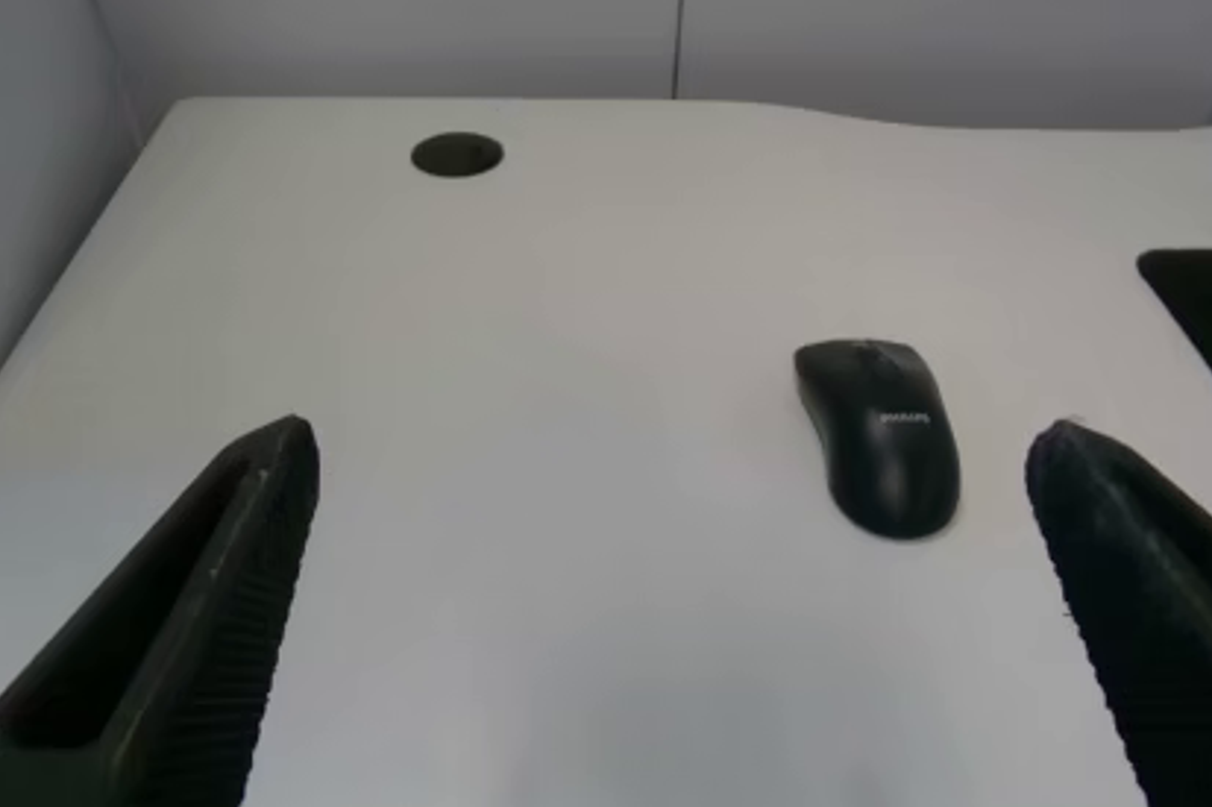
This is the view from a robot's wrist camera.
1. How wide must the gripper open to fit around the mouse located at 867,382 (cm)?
5.1 centimeters
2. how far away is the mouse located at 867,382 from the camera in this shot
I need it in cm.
41.0 centimeters
